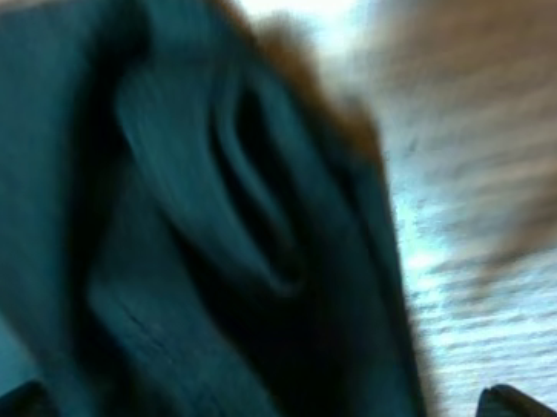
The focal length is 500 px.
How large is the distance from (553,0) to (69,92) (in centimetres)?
8.5

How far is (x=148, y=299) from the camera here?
0.115 metres

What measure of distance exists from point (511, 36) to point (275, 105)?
1.58 inches

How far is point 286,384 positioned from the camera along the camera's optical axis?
0.122m

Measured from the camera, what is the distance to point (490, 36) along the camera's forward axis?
8.2 cm

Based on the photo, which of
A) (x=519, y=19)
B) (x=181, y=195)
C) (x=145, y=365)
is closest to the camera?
(x=519, y=19)

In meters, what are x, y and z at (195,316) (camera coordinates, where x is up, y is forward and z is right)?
(-0.025, 0.115, -0.019)

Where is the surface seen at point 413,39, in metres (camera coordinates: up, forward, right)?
(0.028, 0.084, 0.022)

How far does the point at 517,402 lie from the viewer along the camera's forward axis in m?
0.082

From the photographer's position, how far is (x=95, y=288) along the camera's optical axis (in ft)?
0.387

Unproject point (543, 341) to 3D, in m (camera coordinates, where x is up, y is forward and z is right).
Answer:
(-0.030, 0.111, 0.059)

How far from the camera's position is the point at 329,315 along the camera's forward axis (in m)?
0.113

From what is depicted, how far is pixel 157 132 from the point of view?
0.095 metres

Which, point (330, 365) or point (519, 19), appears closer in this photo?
point (519, 19)

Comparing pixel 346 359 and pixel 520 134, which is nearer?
pixel 520 134

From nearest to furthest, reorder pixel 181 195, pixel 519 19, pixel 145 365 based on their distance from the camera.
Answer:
pixel 519 19 < pixel 181 195 < pixel 145 365

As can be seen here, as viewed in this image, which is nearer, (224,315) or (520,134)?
(520,134)

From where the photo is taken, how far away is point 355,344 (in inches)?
4.58

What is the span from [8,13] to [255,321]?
0.263ft

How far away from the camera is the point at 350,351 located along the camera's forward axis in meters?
0.117

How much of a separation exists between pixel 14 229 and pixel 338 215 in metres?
0.076

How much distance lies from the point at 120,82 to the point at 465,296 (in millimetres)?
84

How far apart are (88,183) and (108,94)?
21 mm
